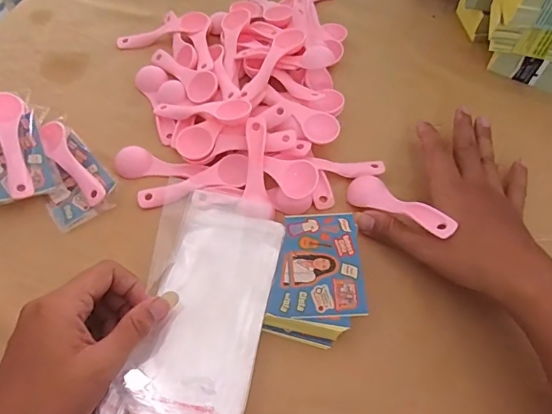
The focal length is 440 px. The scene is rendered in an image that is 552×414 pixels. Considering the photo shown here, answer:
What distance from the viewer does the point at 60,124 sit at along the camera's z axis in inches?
17.40

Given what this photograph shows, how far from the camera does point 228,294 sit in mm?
348

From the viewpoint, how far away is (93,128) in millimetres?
457

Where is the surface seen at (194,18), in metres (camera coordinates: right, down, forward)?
(-0.100, -0.230, 0.535)

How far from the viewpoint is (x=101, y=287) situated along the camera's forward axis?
1.035 ft

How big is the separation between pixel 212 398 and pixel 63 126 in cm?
30.6

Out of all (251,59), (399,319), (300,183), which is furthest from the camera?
(251,59)

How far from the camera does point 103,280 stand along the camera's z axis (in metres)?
0.318

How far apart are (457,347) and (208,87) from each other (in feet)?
1.128

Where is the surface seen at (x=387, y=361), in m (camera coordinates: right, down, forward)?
(0.088, 0.123, 0.346)

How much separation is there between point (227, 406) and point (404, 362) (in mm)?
141

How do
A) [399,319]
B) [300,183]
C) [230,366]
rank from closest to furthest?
[230,366]
[399,319]
[300,183]

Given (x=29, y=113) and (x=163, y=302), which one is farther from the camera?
(x=29, y=113)

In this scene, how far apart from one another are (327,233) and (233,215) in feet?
0.271

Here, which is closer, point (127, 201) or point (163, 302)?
point (163, 302)

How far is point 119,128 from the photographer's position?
1.516 feet

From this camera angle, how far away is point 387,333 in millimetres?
356

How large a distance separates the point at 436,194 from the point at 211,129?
0.719 ft

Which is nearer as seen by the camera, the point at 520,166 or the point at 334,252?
the point at 334,252

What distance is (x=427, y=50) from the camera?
540mm

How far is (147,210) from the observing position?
0.415 meters

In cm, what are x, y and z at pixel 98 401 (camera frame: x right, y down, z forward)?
(-11.9, 13.1, 29.5)

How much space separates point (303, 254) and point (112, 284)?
0.495 feet
